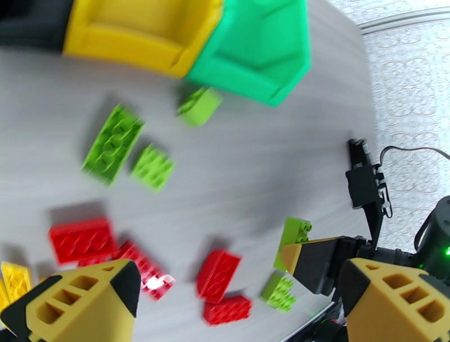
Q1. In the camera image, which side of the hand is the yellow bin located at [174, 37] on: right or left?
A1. Left

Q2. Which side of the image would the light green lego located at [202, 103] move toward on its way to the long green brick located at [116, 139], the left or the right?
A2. Left

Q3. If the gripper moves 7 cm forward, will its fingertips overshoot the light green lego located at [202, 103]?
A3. Nope

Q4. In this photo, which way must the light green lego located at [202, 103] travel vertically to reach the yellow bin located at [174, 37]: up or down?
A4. Up

